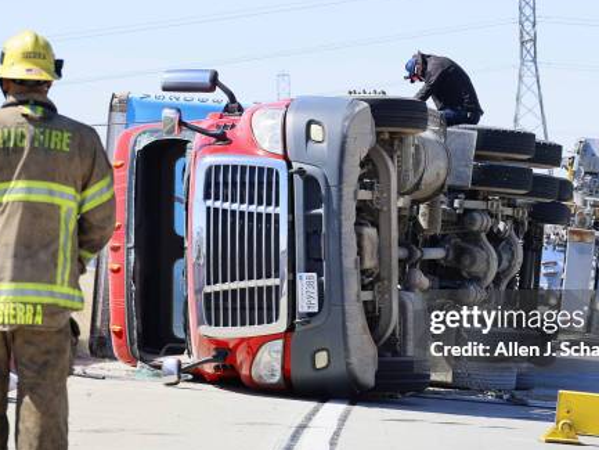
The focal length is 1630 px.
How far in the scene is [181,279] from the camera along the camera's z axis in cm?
1320

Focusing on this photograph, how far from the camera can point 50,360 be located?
6377mm

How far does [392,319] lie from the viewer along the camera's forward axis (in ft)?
39.8

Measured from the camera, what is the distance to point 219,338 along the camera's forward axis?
38.9ft

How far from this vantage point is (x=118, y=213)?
12.6 m

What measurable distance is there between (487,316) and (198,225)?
4.53m

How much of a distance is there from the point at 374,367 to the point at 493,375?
3.02m

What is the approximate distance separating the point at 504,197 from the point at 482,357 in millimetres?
1845

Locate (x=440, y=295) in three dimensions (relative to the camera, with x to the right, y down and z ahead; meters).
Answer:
(1.27, 0.63, 14.62)

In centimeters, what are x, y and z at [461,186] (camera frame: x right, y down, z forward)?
(146, -35, 1462)

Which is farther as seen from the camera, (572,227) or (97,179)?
(572,227)

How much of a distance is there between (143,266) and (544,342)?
610cm

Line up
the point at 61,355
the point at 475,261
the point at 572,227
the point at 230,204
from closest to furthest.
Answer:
the point at 61,355, the point at 230,204, the point at 475,261, the point at 572,227

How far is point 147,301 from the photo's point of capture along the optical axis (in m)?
13.3

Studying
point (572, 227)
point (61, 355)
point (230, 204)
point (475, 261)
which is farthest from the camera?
point (572, 227)

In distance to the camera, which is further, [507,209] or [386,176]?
[507,209]

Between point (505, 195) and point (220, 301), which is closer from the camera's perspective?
point (220, 301)

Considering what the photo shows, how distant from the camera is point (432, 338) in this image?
46.9 ft

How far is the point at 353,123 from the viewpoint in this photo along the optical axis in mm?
11554

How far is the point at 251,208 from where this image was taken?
1168 cm

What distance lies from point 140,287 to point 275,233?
1.93 metres

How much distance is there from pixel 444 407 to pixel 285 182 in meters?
2.14

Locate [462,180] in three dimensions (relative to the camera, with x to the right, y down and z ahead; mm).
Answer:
(1464, -397, 14574)
